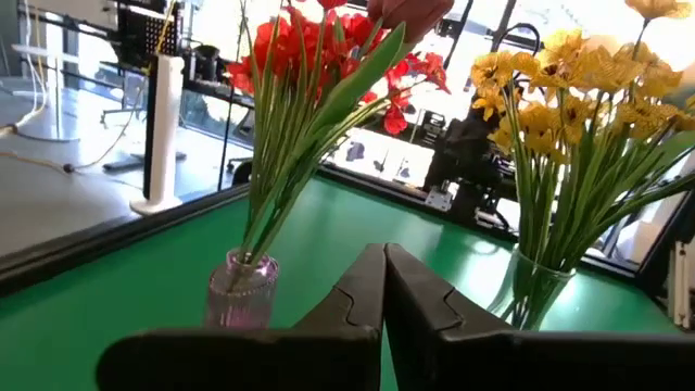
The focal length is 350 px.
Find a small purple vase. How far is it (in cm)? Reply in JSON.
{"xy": [242, 284], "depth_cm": 27.7}
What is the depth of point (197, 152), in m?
3.288
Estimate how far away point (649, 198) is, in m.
0.244
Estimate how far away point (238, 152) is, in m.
3.302
